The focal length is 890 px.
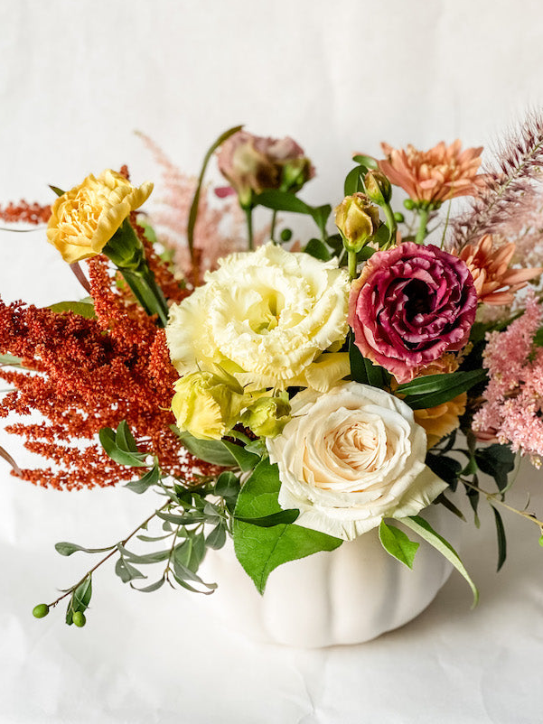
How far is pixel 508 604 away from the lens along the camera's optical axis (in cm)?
77

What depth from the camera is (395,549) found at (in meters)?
0.57

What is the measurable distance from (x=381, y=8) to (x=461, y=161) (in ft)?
1.01

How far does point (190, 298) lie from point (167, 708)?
33 centimetres

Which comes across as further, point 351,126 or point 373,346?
point 351,126

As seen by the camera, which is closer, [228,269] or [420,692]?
[228,269]

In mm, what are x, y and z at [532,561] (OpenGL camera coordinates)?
(243, -186, -818)

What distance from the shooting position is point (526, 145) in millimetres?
571

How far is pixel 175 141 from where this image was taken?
956mm

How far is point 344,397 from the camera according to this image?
1.79 feet

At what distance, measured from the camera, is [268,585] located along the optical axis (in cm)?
66

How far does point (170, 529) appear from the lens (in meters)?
0.66

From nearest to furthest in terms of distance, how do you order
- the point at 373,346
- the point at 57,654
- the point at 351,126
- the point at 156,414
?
the point at 373,346
the point at 156,414
the point at 57,654
the point at 351,126

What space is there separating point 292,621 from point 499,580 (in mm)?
221

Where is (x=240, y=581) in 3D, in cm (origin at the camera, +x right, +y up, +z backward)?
(-2, -17, -68)

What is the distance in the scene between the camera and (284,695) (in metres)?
0.69

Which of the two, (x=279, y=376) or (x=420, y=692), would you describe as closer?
(x=279, y=376)

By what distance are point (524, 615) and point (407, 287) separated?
38 centimetres

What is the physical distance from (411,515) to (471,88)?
1.72ft

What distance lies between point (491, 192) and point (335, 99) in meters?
0.39

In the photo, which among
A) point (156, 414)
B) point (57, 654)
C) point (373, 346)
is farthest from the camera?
point (57, 654)

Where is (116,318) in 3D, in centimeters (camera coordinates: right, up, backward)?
(-10, 3, -57)

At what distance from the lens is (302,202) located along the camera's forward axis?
0.74m
